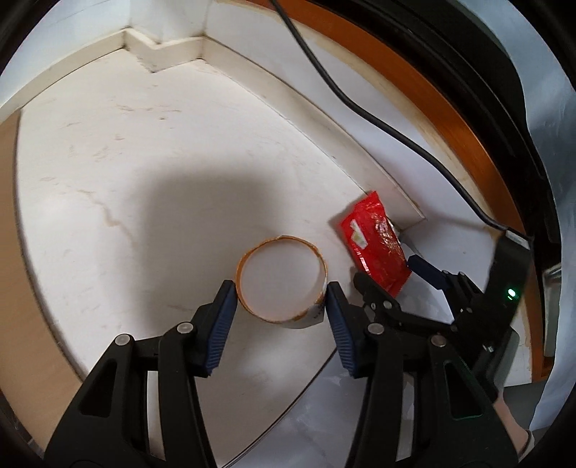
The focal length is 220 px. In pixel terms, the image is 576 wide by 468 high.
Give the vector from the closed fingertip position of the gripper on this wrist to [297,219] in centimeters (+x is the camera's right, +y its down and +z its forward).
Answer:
(1.2, -4.3, 3.7)

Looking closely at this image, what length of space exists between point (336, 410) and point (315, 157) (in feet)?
0.710

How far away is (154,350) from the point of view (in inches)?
2.50

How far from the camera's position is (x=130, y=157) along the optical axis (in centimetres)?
13.9

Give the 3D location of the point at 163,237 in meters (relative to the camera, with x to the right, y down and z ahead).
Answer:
(-0.076, 0.005, 0.129)

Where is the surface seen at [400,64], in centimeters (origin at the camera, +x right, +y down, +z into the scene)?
(8.7, -12.1, 11.2)

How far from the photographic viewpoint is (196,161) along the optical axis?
0.156 meters

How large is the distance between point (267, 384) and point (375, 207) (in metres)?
0.160

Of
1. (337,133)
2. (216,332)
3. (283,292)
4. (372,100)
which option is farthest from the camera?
(337,133)

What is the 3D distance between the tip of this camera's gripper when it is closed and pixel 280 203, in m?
0.066

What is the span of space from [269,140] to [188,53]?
7.84 inches

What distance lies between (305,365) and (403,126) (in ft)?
0.641

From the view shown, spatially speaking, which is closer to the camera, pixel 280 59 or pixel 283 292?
pixel 283 292

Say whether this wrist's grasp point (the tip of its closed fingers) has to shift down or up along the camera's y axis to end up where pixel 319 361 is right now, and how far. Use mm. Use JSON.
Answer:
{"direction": "down", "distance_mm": 57}

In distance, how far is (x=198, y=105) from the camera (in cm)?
18.0

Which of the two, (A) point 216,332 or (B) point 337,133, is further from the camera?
(B) point 337,133

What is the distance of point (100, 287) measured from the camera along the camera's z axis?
10.1 centimetres

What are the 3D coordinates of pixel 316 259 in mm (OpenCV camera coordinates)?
(17, 15, 113)

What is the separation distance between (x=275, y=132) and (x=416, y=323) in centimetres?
19.4

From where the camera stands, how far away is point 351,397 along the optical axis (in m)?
0.129

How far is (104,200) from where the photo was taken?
120 millimetres

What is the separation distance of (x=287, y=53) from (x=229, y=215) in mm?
162

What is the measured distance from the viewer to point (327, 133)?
20.0 centimetres

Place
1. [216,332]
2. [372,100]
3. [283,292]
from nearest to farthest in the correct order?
[216,332] < [283,292] < [372,100]

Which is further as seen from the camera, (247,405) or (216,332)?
(247,405)

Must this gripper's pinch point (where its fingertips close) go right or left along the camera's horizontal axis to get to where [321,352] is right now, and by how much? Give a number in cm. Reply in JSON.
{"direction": "right", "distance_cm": 2.7}

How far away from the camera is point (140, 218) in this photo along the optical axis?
0.416 feet
